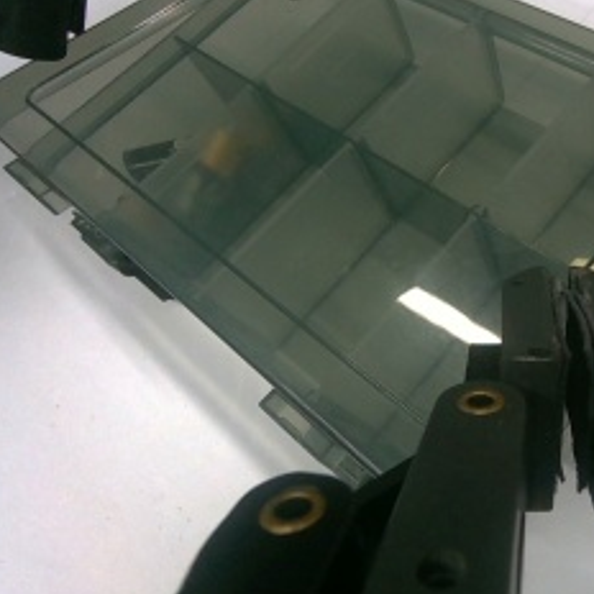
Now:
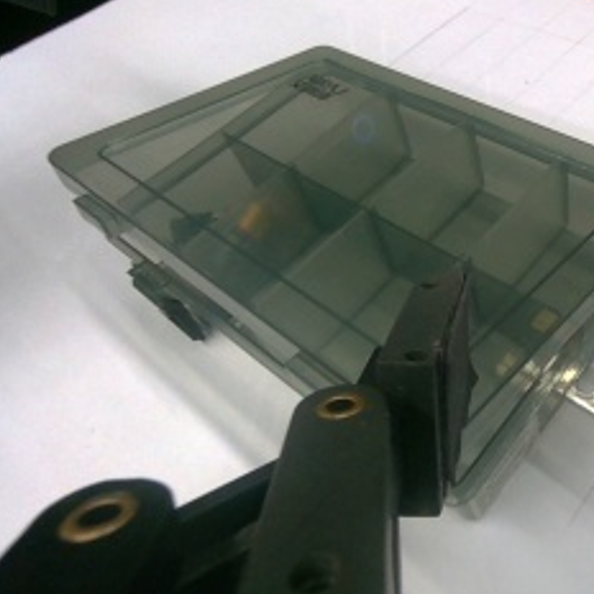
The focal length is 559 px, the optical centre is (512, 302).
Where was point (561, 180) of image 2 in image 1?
out of view
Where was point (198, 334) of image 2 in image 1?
[164, 294]
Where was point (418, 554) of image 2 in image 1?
hidden
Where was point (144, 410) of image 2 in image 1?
[115, 383]
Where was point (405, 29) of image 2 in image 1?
out of view
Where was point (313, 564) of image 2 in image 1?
on the gripper
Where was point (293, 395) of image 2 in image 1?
hidden
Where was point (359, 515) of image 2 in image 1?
on the gripper
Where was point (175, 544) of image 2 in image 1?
on the gripper
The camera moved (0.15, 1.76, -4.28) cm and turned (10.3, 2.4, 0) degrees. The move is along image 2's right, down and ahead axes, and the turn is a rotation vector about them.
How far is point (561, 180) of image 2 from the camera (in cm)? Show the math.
In image 1: out of view, so can't triangulate
Depth by eye: about 22.3 cm
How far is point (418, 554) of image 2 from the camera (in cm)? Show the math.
In image 1: hidden, so can't triangulate
Depth by eye: about 17.8 cm
